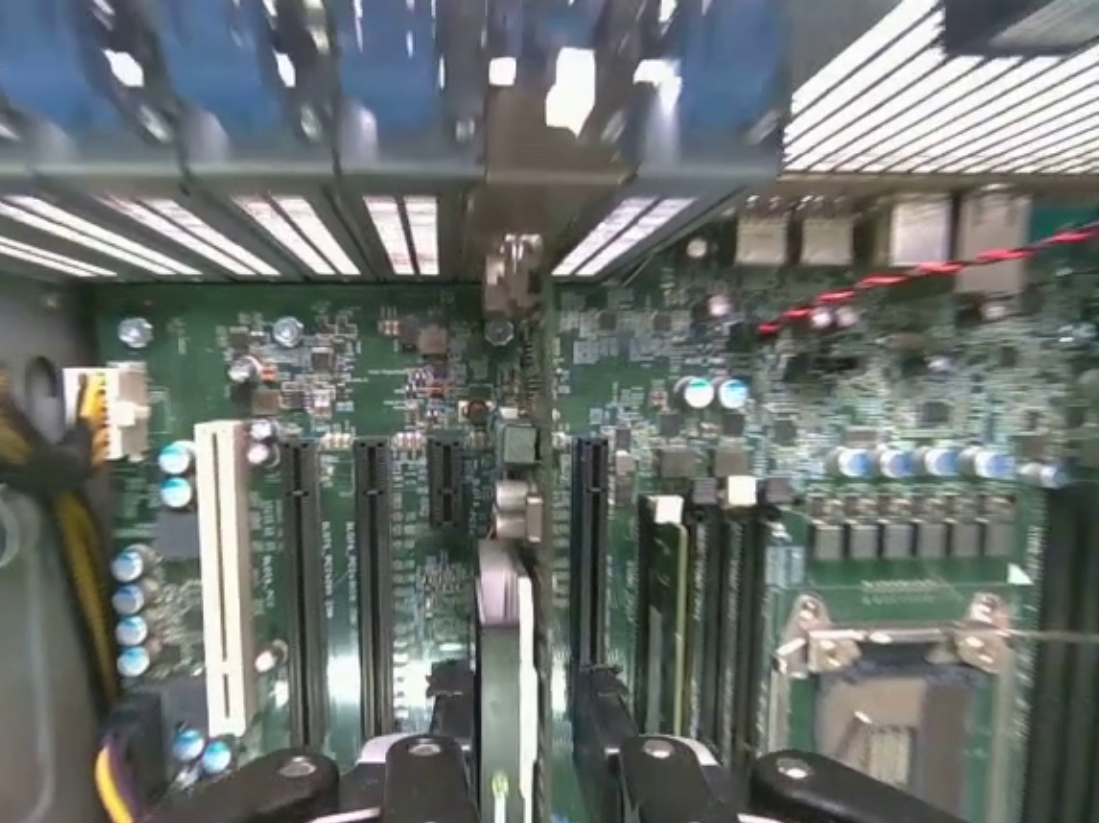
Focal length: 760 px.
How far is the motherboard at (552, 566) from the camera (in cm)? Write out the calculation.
Actual size ≈ 27.3 cm
Edge pixels: (117, 613), (1044, 513)
Apparent size = √((1044 - 117)² + (613 - 513)²) = 932 px
Distance = focal length × actual size / apparent size = 760 × 27.3 / 932 = 22.3 cm
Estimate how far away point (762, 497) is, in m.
0.210
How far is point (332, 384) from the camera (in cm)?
21.1
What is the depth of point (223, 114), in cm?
9.4
